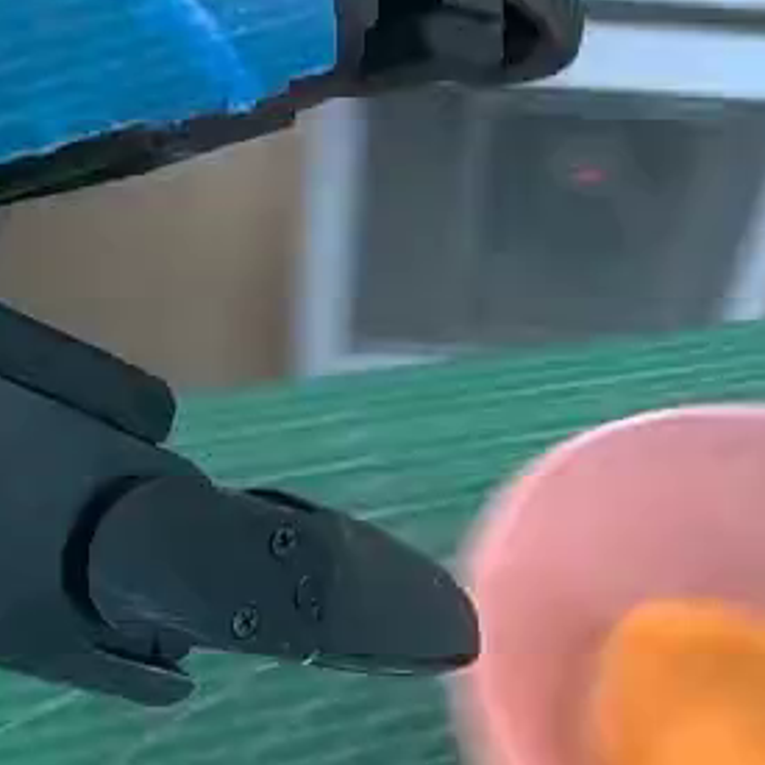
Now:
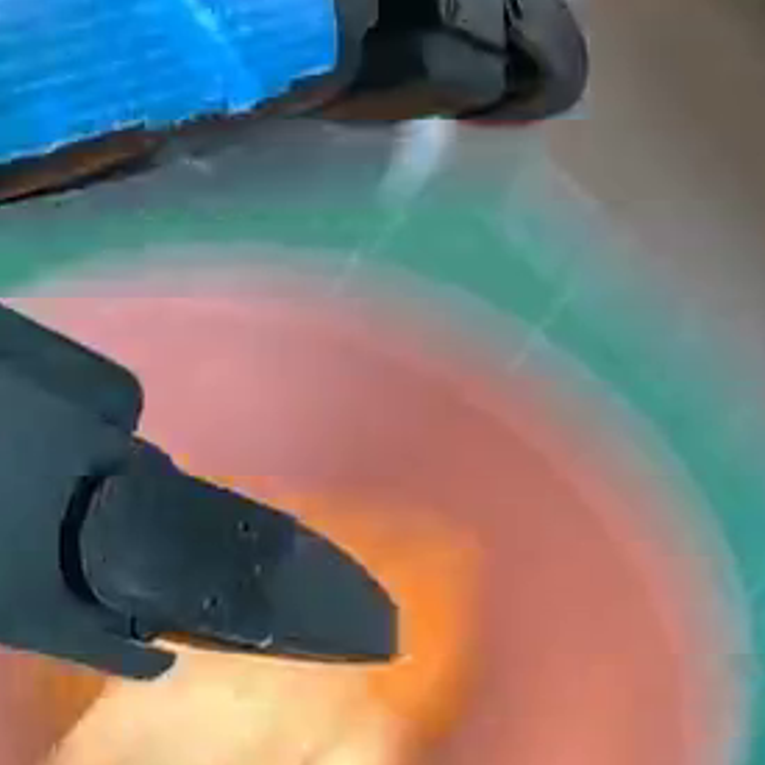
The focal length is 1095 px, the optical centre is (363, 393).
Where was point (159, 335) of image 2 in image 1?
[680, 457]
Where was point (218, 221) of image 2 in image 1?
[648, 347]
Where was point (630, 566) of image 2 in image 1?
out of view
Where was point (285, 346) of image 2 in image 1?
out of view
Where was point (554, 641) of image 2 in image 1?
out of view
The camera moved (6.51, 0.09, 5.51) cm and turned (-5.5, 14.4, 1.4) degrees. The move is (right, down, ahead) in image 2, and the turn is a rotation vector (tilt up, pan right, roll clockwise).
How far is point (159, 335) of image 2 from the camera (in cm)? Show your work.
In image 1: (680, 457)
Lens distortion: small
Corrected for the turn = (680, 457) rotated by (5.5, -14.4, -1.4) degrees = (396, 347)
Shift in x = 396 - 159 = 237 px
Pixels from centre = 396 - 363 = 33 px
Depth = (focal length * move right - pixels from centre * move ahead) / shift = (1095 * 6.51 - 33 * 5.51) / 237 = (7128.45 - 181.83) / 237 = 6946.62 / 237 = 29.3 cm
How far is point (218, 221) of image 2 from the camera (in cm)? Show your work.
In image 1: (648, 347)
Lens distortion: small
Corrected for the turn = (648, 347) rotated by (5.5, -14.4, -1.4) degrees = (365, 240)
Shift in x = 365 - 218 = 147 px
Pixels from centre = 365 - 363 = 2 px
Depth = (focal length * move right - pixels from centre * move ahead) / shift = (1095 * 6.51 - 2 * 5.51) / 147 = (7128.45 - 11.02) / 147 = 7117.43 / 147 = 48.4 cm
